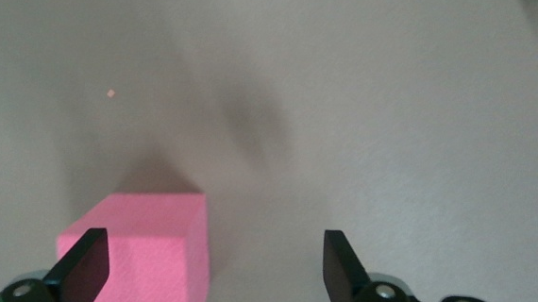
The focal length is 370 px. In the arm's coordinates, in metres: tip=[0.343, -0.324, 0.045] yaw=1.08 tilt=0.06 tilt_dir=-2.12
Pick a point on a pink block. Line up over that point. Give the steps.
Pink block: at (153, 294)
Going straight down, the gripper lands at: (227, 208)
Gap right in the picture: about -0.028 m
Gap up in the picture: about -0.020 m
Picture right, in the arm's axes = (cos(yaw), sin(yaw)) = (cos(1.08), sin(1.08)) = (0.471, 0.882)
Picture up, in the arm's axes = (-sin(yaw), cos(yaw)) = (-0.882, 0.471)
Move = gap right * picture right + gap up * picture up = -0.028 * (0.471, 0.882) + (-0.020) * (-0.882, 0.471) = (0.004, -0.034) m
New position = tip + move = (0.343, -0.324) + (0.004, -0.034) = (0.347, -0.358) m
Length of the move = sqrt(0.004^2 + (-0.034)^2) = 0.034 m
Lined up to begin with (within 0.02 m)? 0.034 >= 0.02, so no
